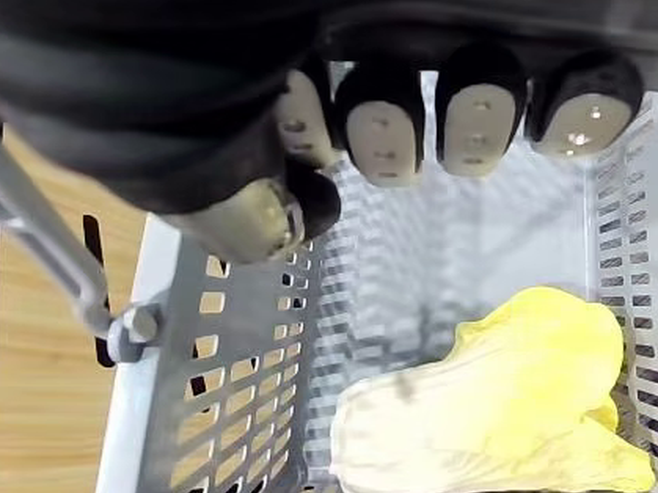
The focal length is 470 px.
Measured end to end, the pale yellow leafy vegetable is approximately sixteen centimetres.
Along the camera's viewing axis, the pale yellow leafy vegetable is twenty-eight centimetres out.
